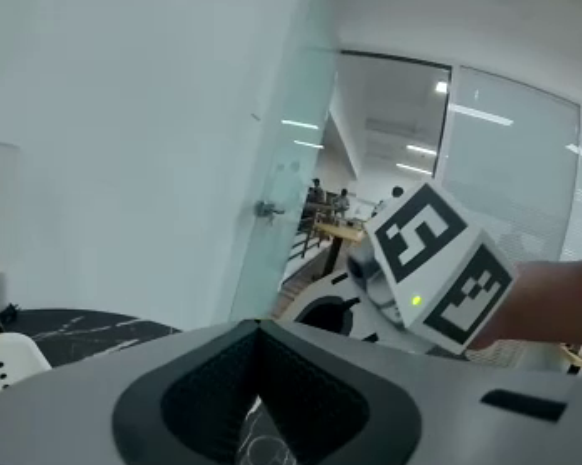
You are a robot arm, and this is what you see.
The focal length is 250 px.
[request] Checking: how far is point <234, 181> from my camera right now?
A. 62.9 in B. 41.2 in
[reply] B.
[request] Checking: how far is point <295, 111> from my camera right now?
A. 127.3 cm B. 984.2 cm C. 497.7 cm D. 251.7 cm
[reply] A.
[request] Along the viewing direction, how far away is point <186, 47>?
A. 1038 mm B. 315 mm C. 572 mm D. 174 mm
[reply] C.
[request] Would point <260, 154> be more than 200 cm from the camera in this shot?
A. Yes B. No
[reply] B.
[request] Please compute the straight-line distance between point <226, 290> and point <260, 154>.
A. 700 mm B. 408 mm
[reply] A.
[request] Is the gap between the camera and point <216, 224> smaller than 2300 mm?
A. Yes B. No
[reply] A.
